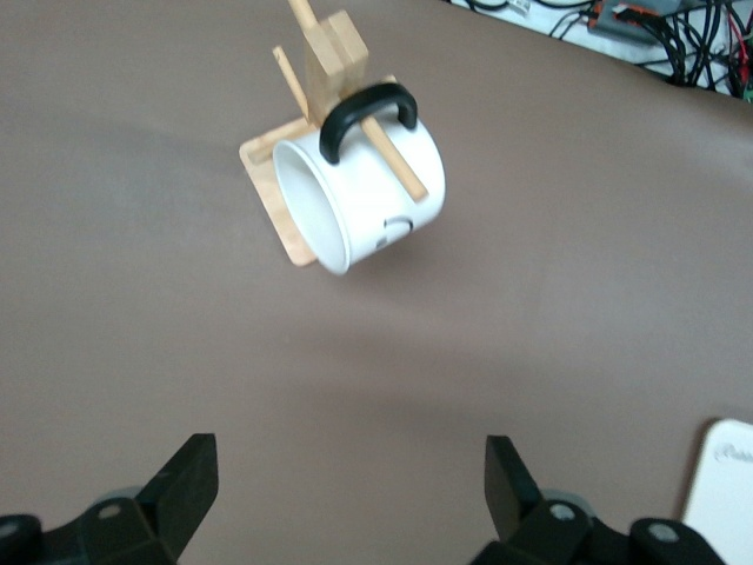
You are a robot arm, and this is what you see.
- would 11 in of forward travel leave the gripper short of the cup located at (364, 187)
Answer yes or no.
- no
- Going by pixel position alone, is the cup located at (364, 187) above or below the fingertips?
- above
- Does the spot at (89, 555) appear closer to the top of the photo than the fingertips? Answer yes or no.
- no
